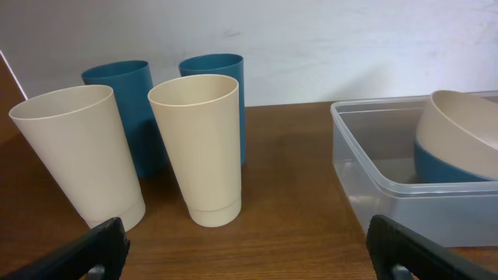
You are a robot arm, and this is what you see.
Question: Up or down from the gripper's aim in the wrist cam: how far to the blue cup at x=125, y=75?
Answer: 0.6 cm up

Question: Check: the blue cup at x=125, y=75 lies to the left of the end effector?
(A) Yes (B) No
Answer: (A)

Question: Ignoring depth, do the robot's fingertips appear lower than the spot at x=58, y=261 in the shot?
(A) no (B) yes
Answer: (A)

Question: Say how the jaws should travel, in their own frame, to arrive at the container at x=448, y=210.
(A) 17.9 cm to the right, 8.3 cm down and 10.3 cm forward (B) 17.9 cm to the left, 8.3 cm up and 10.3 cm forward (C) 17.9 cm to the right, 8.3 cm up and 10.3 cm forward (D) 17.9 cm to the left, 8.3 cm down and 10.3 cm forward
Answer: (A)

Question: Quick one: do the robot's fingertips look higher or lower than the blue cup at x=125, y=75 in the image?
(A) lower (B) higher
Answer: (A)

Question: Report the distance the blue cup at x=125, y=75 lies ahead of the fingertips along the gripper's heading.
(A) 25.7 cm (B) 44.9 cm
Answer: (A)

